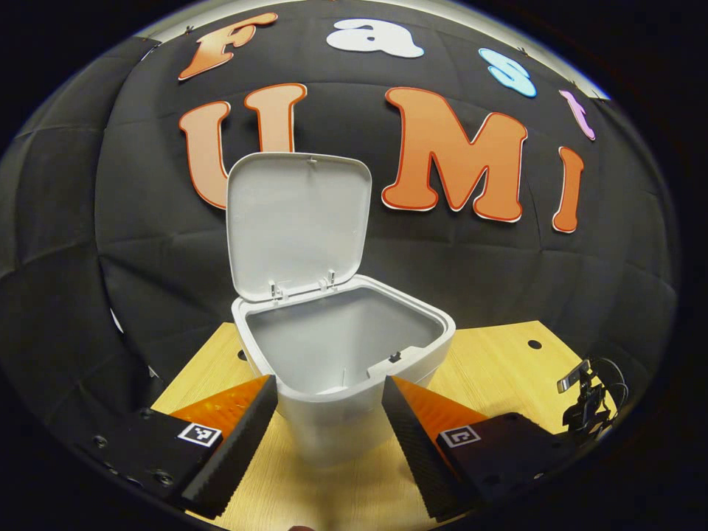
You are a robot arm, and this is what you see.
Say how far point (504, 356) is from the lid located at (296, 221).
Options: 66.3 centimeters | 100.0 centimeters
66.3 centimeters
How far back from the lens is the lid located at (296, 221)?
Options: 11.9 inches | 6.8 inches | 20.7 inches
11.9 inches
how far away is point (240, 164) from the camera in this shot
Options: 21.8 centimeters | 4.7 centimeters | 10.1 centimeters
21.8 centimeters
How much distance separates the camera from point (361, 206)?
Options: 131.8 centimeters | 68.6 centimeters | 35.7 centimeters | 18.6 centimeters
35.7 centimeters
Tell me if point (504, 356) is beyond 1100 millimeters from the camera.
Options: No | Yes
No
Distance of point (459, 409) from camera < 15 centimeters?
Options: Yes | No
Yes
